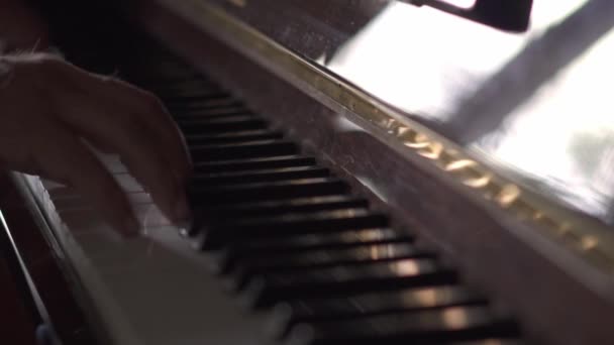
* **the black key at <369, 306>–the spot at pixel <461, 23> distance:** 15.4 cm
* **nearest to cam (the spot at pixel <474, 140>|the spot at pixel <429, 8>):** The spot at pixel <474, 140>
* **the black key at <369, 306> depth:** 46.5 cm
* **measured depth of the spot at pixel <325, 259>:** 49.5 cm
